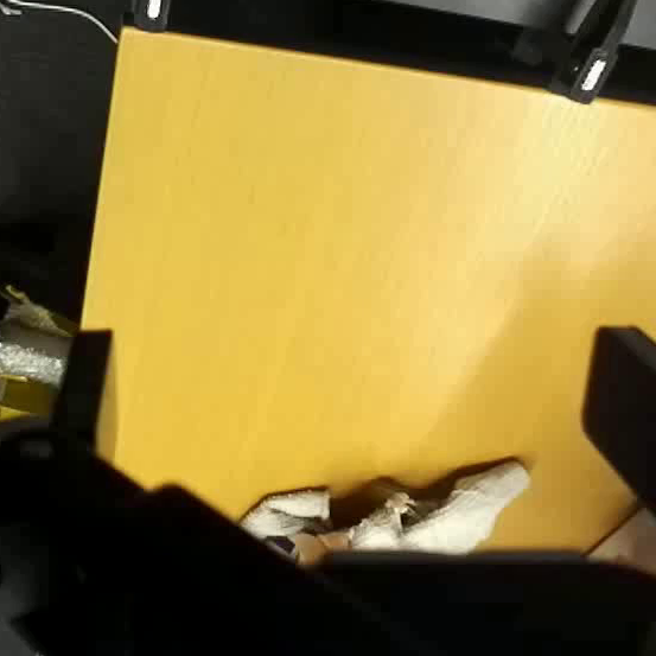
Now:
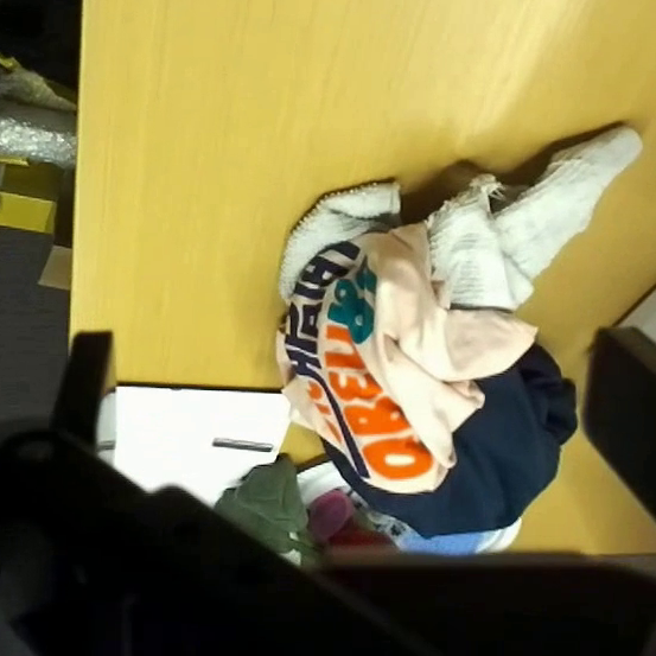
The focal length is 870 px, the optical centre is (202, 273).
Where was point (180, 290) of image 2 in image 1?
hidden
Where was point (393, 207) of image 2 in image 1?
[324, 510]
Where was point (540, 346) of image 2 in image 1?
hidden
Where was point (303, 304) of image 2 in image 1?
hidden
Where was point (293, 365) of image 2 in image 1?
hidden
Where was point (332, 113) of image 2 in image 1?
[274, 439]
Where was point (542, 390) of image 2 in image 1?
out of view
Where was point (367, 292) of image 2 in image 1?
hidden
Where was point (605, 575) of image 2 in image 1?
on the gripper
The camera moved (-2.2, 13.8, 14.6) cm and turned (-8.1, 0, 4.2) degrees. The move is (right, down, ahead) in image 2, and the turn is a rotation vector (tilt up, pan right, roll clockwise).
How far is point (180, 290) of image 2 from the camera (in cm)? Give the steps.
Match in image 1: hidden, so can't triangulate
Estimated depth ≈ 68.1 cm
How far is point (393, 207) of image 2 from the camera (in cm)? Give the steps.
Match in image 1: (324, 510)
Lens distortion: small
With the camera's turn undone = (324, 510) rotated by (8.1, 0, -4.2) degrees = (333, 373)
Parallax in y = 373 - 207 = 166 px
Pixels from centre = 373 - 273 = 100 px
Depth = (focal length * move down - pixels from centre * move ahead) / parallax = (870 * 13.8 - 100 * 14.6) / 166 = (12006 - 1460) / 166 = 10546 / 166 = 63.5 cm
